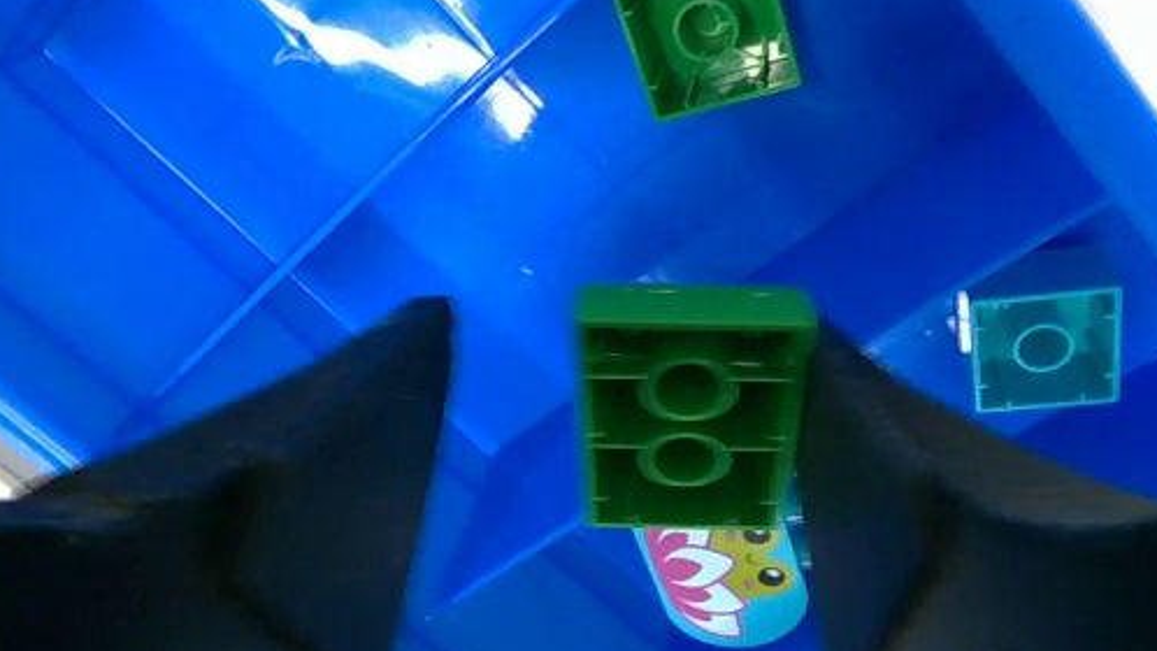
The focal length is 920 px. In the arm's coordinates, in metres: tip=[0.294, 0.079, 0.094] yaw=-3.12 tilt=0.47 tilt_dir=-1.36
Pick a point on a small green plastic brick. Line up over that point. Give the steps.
Small green plastic brick: pixel (691, 368)
Where the gripper would land: (611, 326)
Offset right in the picture: about 0.014 m
Offset up in the picture: about 0.002 m
Picture right, in the arm's axes = (cos(yaw), sin(yaw)) = (cos(-3.12), sin(-3.12)) = (-1.000, -0.022)
Picture up, in the arm's axes = (-sin(yaw), cos(yaw)) = (0.022, -1.000)
Move = offset right * picture right + offset up * picture up = 0.014 * (-1.000, -0.022) + 0.002 * (0.022, -1.000) = (-0.014, -0.002) m
Target = tip + move = (0.294, 0.079) + (-0.014, -0.002) = (0.280, 0.077) m
Distance to move = sqrt((-0.014)^2 + (-0.002)^2) = 0.014 m
Lined up before moving (within 0.02 m)? 0.014 < 0.02, so yes
